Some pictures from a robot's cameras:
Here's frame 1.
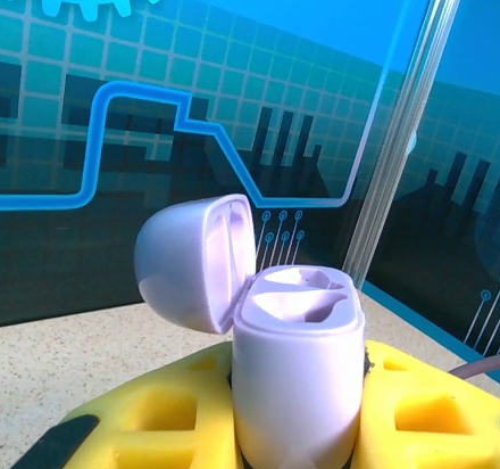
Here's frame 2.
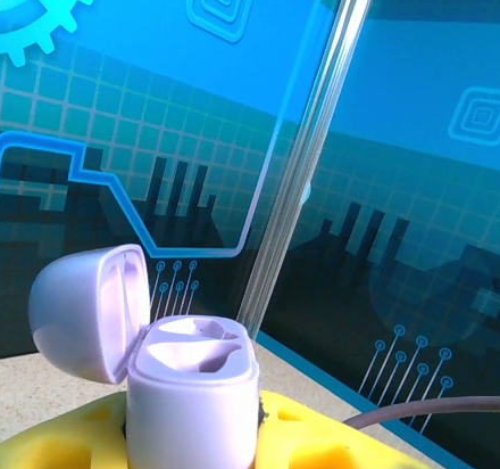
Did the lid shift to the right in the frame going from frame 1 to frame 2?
no
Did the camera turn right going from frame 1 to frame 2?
yes
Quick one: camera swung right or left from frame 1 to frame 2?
right
